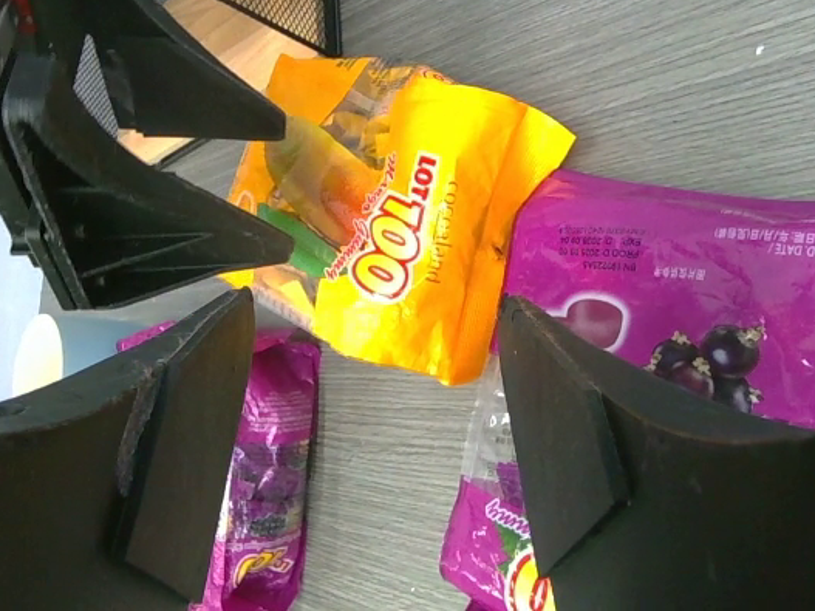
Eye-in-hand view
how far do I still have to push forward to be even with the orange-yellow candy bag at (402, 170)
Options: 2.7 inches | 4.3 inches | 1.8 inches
4.3 inches
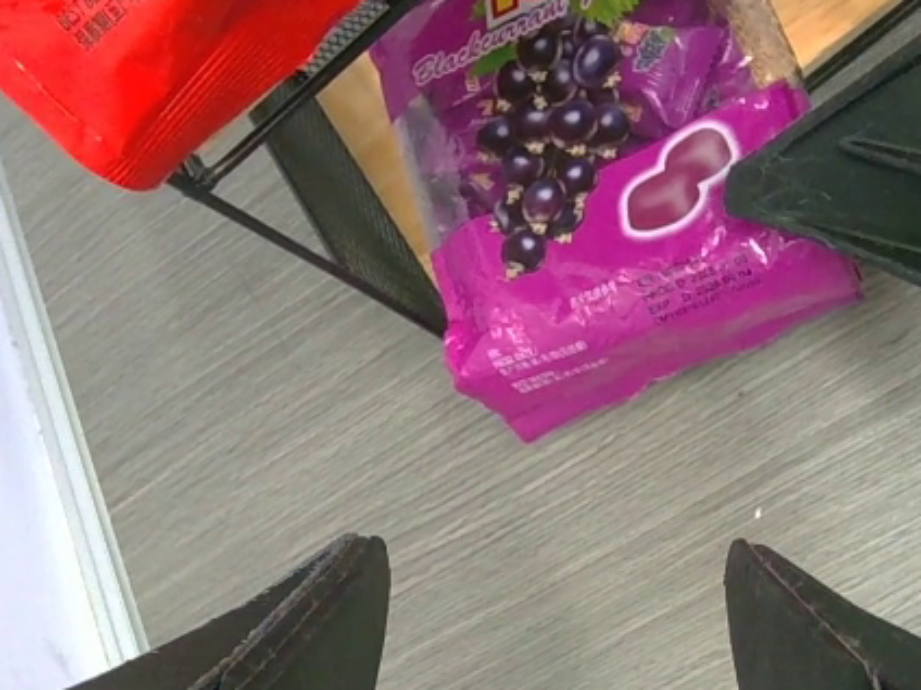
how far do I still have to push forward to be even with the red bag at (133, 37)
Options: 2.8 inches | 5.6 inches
2.8 inches
